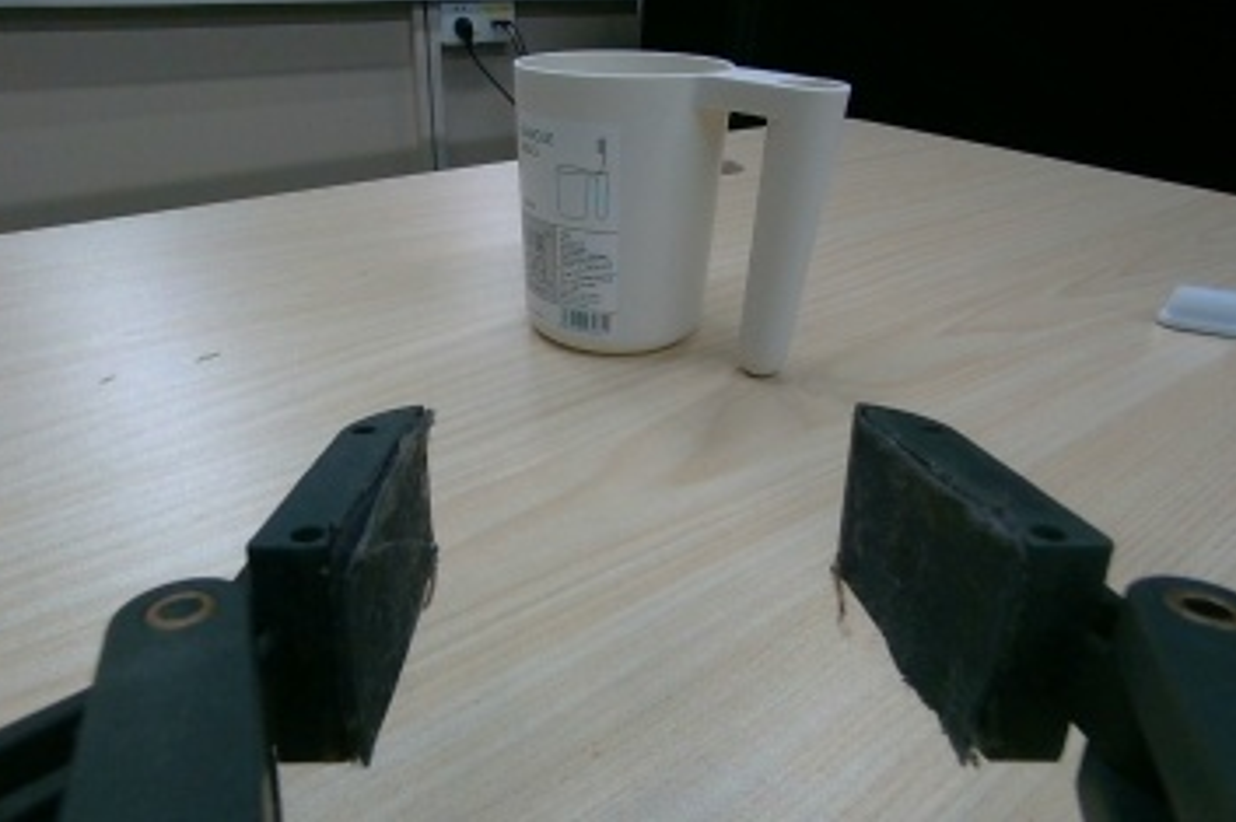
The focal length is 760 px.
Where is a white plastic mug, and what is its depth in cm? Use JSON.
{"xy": [621, 113], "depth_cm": 23.3}
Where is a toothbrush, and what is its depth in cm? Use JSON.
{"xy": [1202, 309], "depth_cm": 31.2}
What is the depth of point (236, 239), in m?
0.385
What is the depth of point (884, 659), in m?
0.165
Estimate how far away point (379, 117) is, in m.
1.567
